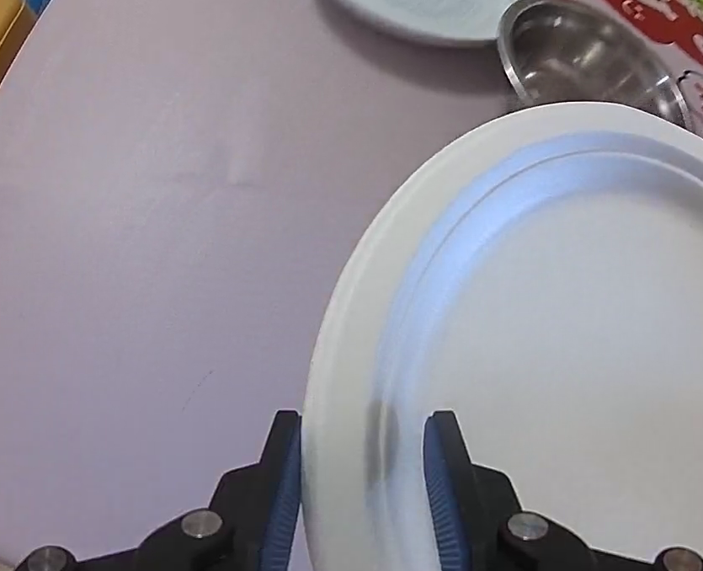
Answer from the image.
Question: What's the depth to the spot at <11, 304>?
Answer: Around 22.1 centimetres

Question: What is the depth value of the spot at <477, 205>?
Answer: Around 14.3 centimetres

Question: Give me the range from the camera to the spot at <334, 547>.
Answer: Around 10.7 centimetres

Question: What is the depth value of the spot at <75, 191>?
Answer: Around 24.6 centimetres

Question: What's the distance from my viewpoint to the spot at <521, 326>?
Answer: Around 14.6 centimetres

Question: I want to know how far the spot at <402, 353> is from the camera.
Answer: Around 13.1 centimetres

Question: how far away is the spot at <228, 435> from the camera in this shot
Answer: Around 22.4 centimetres

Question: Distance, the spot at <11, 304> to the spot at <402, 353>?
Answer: Around 20.6 centimetres

